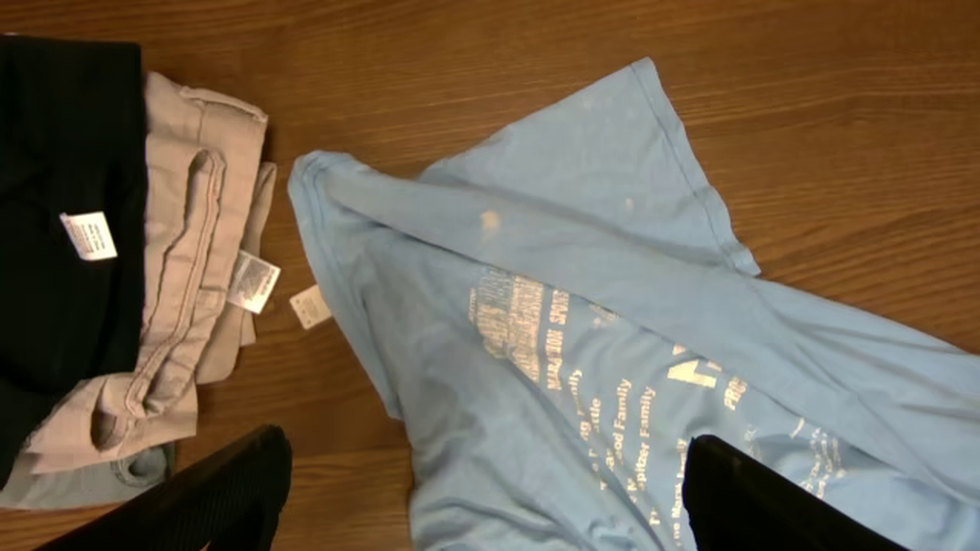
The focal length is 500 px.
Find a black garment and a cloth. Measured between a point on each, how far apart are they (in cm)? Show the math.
Black garment: pixel (72, 112), depth ≈ 28.8 cm
Cloth: pixel (127, 412), depth ≈ 29.3 cm
Gap in the image plane ≈ 17.9 cm
Depth gap = 29.3 - 28.8 = 0.5 cm
Distance = √(gap in the image plane² + depth gap²) = √(17.9² + 0.5²) = 17.9 cm
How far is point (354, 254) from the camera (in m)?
0.376
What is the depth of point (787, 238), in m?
0.404
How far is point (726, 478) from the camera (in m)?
0.080
